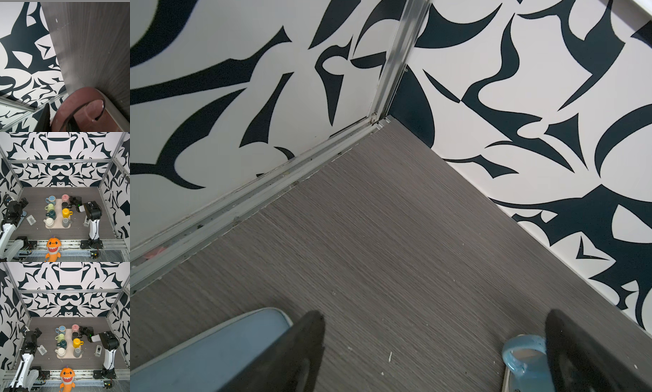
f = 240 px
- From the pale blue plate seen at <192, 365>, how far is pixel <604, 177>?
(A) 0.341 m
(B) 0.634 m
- B
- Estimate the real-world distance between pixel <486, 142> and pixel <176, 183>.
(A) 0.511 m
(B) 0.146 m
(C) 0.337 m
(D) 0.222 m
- A
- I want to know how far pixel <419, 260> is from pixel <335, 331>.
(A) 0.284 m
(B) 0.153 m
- B
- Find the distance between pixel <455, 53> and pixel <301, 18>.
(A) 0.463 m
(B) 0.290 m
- B
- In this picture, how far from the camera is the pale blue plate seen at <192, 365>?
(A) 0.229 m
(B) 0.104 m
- A
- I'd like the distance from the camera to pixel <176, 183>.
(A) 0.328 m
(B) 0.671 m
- A
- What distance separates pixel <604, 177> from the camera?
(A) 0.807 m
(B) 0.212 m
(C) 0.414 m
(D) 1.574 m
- C
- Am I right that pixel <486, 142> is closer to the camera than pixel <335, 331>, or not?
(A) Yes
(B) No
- B
